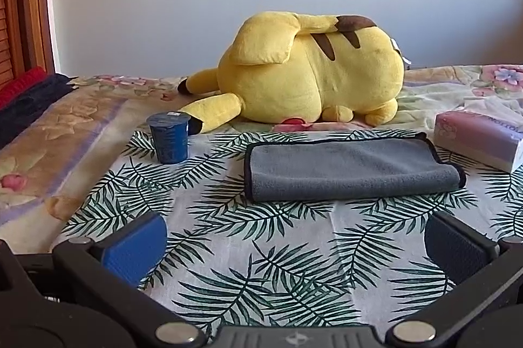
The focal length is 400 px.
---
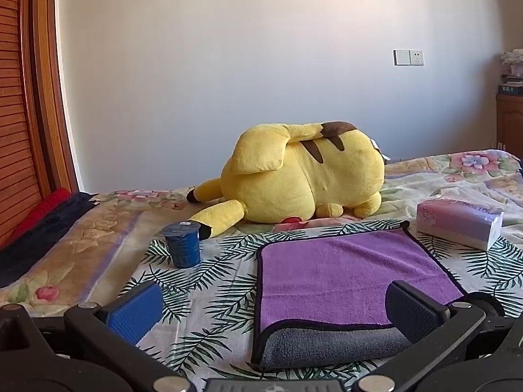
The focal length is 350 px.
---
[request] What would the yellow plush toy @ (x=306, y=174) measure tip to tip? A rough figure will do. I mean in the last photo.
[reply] 37 centimeters
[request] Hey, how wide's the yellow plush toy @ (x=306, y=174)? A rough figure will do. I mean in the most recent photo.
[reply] 21 centimeters
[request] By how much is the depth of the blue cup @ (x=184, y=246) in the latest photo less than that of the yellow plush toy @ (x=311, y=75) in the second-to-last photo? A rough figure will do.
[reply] 22 centimeters
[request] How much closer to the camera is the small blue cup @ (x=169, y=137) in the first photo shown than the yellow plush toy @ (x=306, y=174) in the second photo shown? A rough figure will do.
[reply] 20 centimeters
